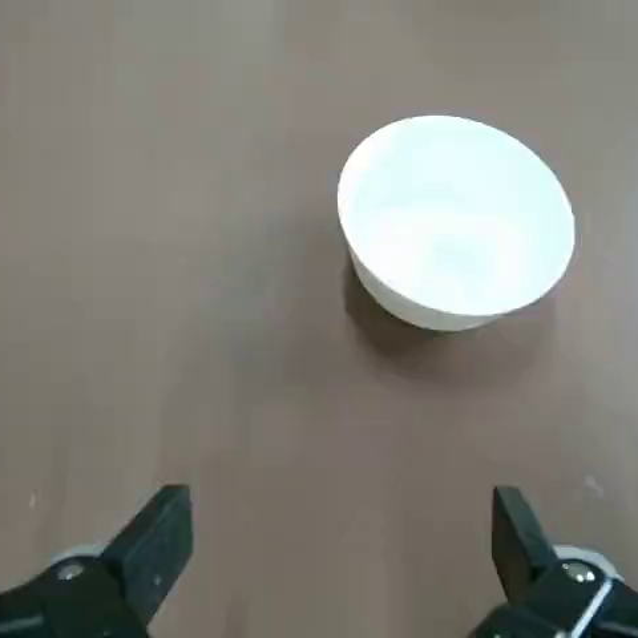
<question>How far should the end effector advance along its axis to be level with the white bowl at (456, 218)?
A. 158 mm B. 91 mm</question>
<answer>A</answer>
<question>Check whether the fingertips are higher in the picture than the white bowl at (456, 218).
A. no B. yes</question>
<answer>A</answer>
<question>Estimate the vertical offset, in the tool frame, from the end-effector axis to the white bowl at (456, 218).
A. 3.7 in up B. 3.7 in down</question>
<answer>A</answer>
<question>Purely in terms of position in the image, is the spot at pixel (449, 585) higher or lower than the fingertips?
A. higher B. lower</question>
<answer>B</answer>
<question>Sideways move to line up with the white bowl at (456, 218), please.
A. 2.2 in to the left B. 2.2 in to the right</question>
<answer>B</answer>
